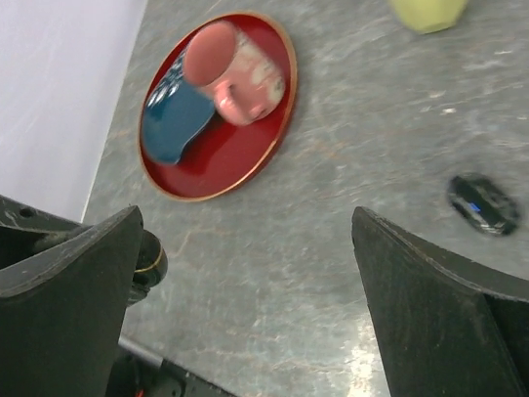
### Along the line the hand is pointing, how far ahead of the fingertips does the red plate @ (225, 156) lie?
Roughly 282 mm ahead of the tips.

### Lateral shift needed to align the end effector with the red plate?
From here, 32 mm left.

